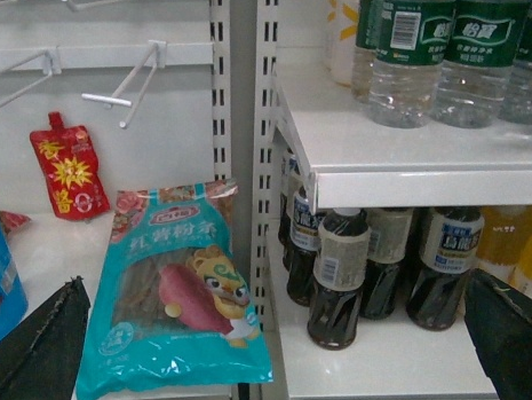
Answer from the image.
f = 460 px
The dark green label at (x=487, y=28) is roughly 2 inches across.
The camera sees the dark green label at (x=487, y=28) at a depth of 16 inches.
